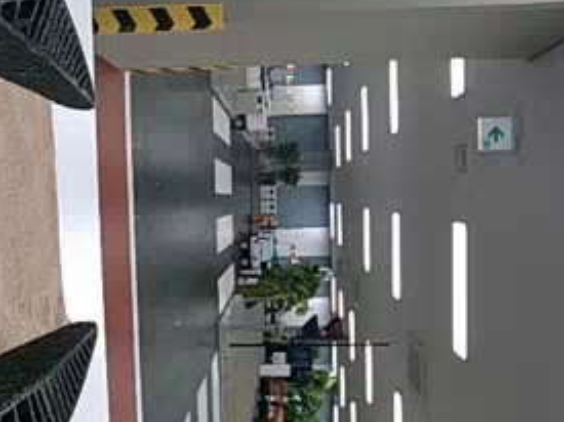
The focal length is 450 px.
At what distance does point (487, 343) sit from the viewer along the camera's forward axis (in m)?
3.731

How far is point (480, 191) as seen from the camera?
3769 millimetres

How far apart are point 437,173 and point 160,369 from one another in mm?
3422

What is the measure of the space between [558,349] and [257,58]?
2.579 m

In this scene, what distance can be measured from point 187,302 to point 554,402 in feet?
11.213

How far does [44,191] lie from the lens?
517 mm

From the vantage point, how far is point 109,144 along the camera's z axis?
277.9 centimetres

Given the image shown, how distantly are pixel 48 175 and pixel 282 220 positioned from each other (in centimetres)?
1082.4

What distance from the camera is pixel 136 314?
3198 mm

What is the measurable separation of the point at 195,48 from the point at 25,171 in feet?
7.518

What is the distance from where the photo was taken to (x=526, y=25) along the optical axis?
238.1cm

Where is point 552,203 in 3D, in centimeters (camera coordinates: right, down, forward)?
(165.3, -4.4, 275.4)

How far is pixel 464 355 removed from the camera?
4.110 metres

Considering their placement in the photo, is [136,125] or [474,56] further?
[136,125]

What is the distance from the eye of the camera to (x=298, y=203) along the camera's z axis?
1129.2 centimetres

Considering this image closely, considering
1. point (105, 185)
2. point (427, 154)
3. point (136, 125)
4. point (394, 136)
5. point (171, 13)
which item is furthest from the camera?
point (394, 136)

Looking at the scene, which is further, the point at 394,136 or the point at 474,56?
the point at 394,136

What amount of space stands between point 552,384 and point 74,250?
123.93 inches

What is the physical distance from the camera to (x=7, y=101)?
45.4 centimetres

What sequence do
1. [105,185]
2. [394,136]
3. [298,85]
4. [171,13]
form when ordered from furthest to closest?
1. [298,85]
2. [394,136]
3. [105,185]
4. [171,13]

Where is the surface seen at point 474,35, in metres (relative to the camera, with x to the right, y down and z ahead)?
(1.069, -0.976, 2.497)

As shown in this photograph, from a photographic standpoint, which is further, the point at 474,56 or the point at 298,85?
the point at 298,85

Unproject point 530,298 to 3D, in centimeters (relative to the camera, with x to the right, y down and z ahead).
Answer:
(167.5, 59.0, 303.9)
